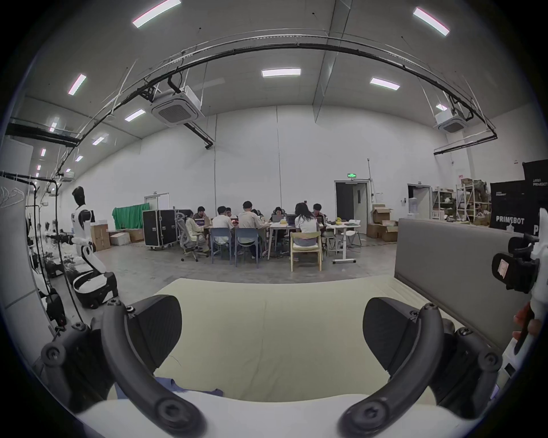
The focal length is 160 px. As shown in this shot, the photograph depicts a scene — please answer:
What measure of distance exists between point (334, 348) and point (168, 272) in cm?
317.8

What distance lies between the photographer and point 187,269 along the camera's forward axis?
113.22 inches

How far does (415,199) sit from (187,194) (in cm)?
823.1

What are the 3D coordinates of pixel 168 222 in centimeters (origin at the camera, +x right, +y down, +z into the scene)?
(-357.0, 10.2, 474.2)

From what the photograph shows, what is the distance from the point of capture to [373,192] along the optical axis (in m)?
5.764

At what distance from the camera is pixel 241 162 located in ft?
19.672

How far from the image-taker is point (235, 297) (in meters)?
1.069

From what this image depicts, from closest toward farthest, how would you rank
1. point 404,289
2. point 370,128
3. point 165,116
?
point 404,289 → point 165,116 → point 370,128

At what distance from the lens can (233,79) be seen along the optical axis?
3.953 meters

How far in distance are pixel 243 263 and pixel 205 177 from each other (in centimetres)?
442.1

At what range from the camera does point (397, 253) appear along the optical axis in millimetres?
1119

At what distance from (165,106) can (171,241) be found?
4228 mm

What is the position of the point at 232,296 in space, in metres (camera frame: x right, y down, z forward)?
(-0.306, 0.562, 1.087)

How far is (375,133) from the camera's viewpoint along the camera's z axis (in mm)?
5548

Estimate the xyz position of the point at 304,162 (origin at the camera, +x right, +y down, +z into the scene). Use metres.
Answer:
(1.170, -2.161, 5.854)

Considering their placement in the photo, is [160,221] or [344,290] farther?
[160,221]

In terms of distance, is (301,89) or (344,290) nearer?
(344,290)

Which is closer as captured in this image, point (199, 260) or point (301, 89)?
point (199, 260)

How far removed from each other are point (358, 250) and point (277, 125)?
17.759ft

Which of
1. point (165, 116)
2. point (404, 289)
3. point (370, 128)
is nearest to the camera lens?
point (404, 289)

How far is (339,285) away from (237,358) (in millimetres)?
943

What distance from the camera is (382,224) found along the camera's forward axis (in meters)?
4.810

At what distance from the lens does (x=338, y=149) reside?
573.3cm
